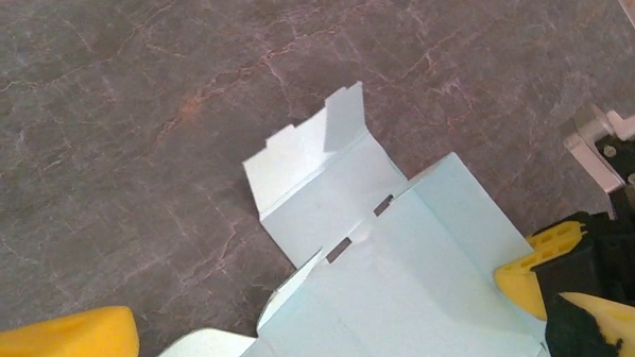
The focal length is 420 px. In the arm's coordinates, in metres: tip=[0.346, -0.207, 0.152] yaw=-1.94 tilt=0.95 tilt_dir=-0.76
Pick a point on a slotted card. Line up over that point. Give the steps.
Slotted card: at (404, 288)
Spot straight below the gripper: (217, 329)
Gap right in the image ≈ 0.112 m
Gap up in the image ≈ 0.024 m
Image right, in the arm's axes = (cos(yaw), sin(yaw)) = (cos(-1.94), sin(-1.94)) = (-0.361, -0.933)
Image up, in the arm's axes = (-sin(yaw), cos(yaw)) = (0.933, -0.361)
Move = gap right * image right + gap up * image up = 0.112 * (-0.361, -0.933) + 0.024 * (0.933, -0.361) = (-0.018, -0.113) m
Goal = tip + move = (0.346, -0.207) + (-0.018, -0.113) = (0.328, -0.320) m
Length of the move = sqrt((-0.018)^2 + (-0.113)^2) = 0.114 m
Already lined up (within 0.02 m)? 0.114 >= 0.02, so no
